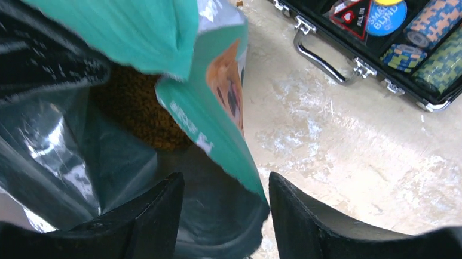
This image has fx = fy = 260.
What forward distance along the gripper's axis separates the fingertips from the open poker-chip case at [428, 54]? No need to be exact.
21cm.
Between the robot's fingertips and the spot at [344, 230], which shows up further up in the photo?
The robot's fingertips.
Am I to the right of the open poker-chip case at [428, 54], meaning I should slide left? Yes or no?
No.
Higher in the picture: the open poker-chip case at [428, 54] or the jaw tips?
The open poker-chip case at [428, 54].
